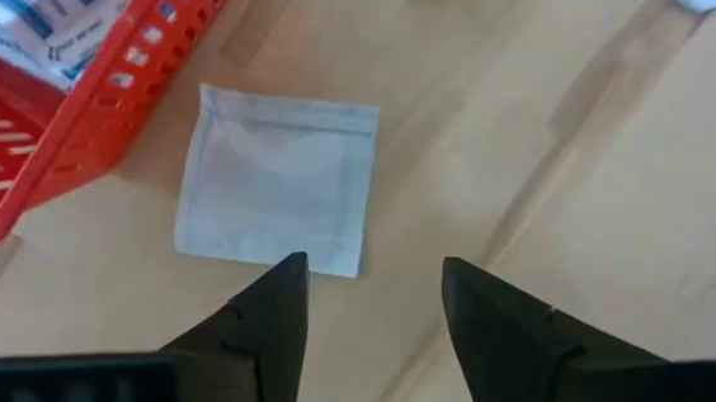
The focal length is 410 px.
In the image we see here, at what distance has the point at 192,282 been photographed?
0.148 meters

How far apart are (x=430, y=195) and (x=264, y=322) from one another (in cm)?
9.2

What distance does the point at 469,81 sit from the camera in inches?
5.72

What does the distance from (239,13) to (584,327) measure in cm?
13.8

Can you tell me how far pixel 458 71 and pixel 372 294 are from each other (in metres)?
0.085

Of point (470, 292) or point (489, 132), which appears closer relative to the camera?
point (470, 292)

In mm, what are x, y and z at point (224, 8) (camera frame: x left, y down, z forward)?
(47, -68, 142)

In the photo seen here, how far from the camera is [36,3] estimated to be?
111 mm

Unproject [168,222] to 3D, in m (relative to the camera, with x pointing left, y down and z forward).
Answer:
(0.069, 0.008, 0.146)

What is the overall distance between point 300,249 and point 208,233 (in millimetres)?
34

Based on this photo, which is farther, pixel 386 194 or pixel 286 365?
pixel 386 194

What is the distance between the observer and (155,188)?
145 millimetres

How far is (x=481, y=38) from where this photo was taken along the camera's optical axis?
144 mm

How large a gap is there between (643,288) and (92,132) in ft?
0.611

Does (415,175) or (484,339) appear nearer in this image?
(484,339)

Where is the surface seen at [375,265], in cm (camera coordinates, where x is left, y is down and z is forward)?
(-0.6, 2.3, 14.9)

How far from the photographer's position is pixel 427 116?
14.6 cm

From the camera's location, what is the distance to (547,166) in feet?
0.485

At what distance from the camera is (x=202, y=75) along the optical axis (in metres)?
0.143

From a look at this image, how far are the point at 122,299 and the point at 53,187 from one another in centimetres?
6.2

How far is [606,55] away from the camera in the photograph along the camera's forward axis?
0.146 m
